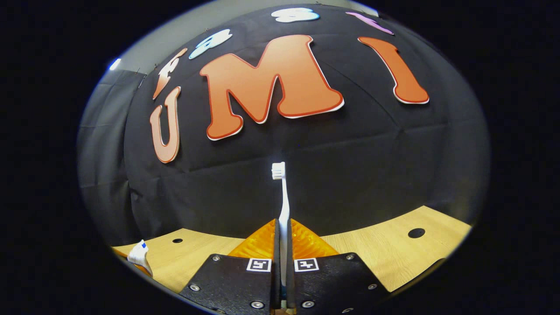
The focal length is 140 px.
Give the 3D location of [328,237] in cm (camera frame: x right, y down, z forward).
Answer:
(14.9, 27.1, 36.2)

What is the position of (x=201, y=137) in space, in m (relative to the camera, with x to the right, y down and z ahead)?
(-0.245, -0.084, 0.385)

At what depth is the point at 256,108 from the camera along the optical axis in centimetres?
32.5

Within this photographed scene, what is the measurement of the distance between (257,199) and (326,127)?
0.942 ft

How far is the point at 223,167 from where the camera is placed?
391 mm

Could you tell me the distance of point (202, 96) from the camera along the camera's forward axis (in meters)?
0.351

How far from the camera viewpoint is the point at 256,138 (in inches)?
13.72

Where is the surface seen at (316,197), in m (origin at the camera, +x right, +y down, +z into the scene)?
(0.093, 0.109, 0.349)

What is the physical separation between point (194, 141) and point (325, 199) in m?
0.443

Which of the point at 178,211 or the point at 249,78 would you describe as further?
the point at 178,211

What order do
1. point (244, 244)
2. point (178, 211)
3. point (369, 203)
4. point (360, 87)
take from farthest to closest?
1. point (178, 211)
2. point (369, 203)
3. point (360, 87)
4. point (244, 244)

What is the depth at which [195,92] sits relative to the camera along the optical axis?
354mm

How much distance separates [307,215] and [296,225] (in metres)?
0.267

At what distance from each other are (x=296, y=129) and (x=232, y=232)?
18.51 inches

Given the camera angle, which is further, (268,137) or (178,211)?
(178,211)

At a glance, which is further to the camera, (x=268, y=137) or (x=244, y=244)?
(x=268, y=137)

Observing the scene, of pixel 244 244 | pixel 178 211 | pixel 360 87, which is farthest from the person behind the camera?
pixel 178 211

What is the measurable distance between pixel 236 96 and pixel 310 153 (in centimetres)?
26.0

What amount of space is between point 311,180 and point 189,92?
1.685 ft

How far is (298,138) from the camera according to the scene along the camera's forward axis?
324mm

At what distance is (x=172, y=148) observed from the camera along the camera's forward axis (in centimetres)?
42.7

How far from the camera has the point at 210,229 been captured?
483 mm

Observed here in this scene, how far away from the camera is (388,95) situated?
23.9 centimetres
